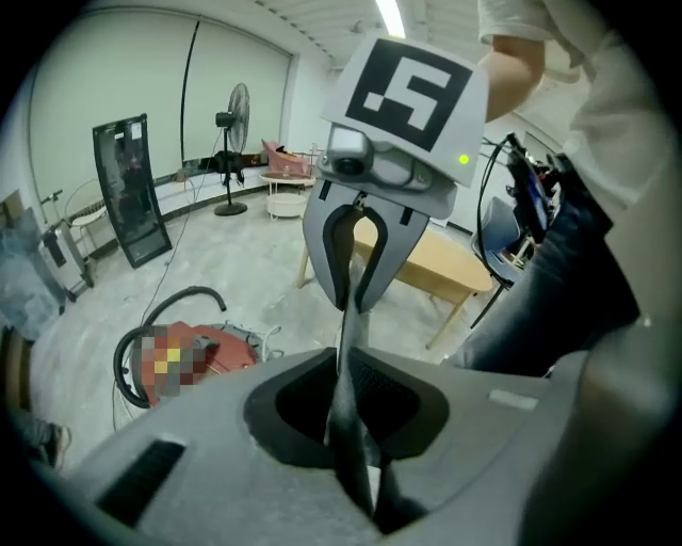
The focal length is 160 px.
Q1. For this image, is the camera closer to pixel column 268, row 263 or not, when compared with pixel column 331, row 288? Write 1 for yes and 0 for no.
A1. 0

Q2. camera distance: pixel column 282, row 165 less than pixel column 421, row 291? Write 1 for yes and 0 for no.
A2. 0

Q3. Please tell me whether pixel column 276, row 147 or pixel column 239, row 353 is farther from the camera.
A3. Pixel column 276, row 147.

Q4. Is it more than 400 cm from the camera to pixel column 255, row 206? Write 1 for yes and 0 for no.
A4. 0

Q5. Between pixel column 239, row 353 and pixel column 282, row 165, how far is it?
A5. About 264.4 cm.

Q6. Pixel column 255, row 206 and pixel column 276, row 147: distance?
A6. About 119.8 cm.

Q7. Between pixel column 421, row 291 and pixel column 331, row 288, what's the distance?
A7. About 124.7 cm.

